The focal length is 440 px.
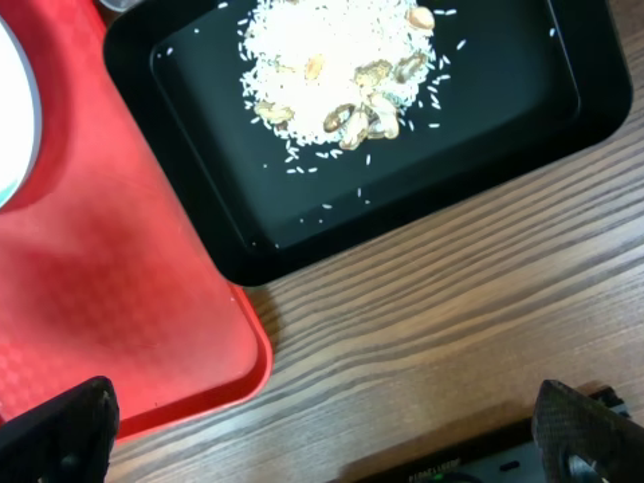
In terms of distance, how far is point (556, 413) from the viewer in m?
0.086

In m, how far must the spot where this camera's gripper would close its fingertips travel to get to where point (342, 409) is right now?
0.289

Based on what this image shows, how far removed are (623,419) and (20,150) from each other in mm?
384

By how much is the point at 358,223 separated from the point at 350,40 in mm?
119

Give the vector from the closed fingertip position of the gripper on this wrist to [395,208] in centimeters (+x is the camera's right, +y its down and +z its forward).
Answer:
(5.1, -5.7, 20.8)

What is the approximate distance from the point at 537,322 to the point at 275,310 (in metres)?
0.198

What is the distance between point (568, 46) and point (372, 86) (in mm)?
121

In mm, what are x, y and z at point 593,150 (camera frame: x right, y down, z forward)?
(180, -60, 284)

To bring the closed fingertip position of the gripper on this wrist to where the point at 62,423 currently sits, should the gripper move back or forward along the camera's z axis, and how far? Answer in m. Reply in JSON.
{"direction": "back", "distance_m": 0.019}

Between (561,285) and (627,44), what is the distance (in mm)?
161

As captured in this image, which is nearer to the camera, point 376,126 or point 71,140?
point 376,126

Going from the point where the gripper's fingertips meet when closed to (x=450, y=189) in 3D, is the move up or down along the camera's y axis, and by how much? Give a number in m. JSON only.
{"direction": "up", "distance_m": 0.069}

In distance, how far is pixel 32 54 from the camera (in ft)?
1.001

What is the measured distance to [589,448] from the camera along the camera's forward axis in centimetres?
7.5

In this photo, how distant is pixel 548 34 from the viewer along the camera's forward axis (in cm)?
26.5

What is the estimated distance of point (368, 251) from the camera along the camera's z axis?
0.321 meters

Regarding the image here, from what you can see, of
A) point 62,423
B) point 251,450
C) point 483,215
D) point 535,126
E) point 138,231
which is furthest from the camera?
point 251,450

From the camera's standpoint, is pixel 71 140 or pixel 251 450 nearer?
pixel 71 140

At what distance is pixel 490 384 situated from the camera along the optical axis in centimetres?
34.1

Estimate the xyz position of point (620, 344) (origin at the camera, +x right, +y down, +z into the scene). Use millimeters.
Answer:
(223, 77, 320)

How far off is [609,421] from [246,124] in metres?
0.274

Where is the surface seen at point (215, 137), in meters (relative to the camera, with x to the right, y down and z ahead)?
(-0.075, -0.073, 0.307)

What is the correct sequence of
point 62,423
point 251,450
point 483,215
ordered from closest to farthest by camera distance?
point 62,423 < point 483,215 < point 251,450

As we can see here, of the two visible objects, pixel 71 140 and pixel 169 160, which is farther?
pixel 71 140

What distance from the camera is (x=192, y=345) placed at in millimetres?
358

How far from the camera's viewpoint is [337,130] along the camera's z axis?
0.956 ft

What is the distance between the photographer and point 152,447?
1.307 ft
